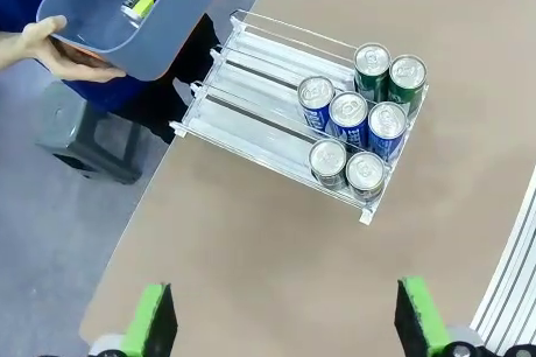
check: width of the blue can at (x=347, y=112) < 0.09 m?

yes

